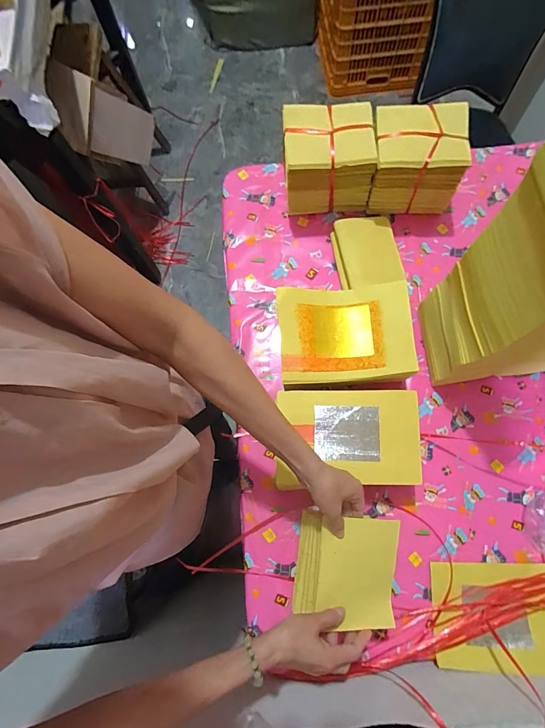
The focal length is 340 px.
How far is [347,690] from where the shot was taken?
459 mm

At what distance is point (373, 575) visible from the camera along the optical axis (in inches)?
16.90

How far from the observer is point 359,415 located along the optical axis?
0.539 metres

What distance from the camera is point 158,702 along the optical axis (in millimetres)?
311

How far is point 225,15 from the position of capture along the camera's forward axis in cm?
185.9

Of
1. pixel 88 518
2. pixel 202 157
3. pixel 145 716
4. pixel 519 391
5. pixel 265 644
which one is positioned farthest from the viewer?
pixel 202 157

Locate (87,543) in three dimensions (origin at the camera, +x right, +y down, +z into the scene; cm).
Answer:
(-12.6, 12.6, 22.9)

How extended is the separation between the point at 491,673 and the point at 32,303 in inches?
29.32

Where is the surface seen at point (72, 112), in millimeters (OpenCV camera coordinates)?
(-611, -764, 1224)

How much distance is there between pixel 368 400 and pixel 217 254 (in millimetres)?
1273

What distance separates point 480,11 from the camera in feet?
3.302

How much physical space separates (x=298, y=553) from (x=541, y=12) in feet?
4.790

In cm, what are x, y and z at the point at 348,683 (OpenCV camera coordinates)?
(12.4, 51.4, 47.0)

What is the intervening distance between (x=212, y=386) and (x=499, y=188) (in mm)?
747

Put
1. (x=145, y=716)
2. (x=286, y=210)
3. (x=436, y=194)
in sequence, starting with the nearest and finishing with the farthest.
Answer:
(x=145, y=716) < (x=436, y=194) < (x=286, y=210)

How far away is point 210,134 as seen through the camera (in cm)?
182.0

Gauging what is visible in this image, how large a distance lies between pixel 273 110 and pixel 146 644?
215.0cm

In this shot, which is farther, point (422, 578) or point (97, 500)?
point (422, 578)

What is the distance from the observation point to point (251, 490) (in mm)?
590

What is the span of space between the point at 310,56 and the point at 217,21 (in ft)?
1.637

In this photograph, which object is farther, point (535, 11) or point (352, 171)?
point (535, 11)

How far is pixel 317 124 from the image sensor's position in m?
0.641

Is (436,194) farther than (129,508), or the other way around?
(436,194)
